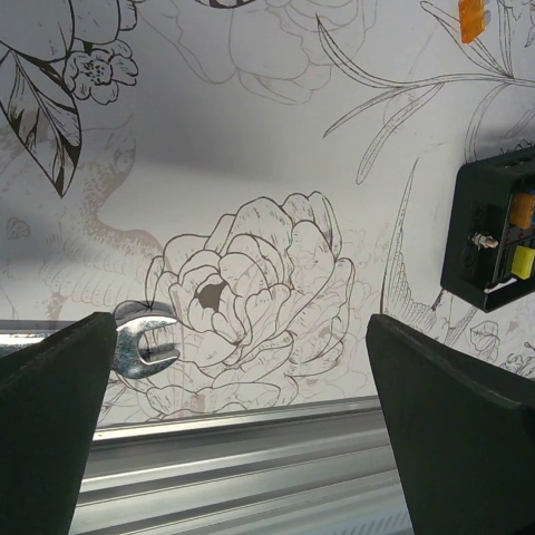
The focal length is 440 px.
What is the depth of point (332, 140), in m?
0.202
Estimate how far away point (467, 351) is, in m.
0.337
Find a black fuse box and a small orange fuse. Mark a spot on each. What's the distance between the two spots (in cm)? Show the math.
Black fuse box: pixel (501, 259), depth ~ 25.4 cm
Small orange fuse: pixel (473, 17), depth ~ 20.8 cm
Gap in the image plane ~ 12.2 cm
Depth gap = 25.4 - 20.8 = 4.6 cm
Distance = sqrt(gap in the image plane**2 + depth gap**2) = sqrt(12.2**2 + 4.6**2) = 13.0 cm
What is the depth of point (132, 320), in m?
0.188
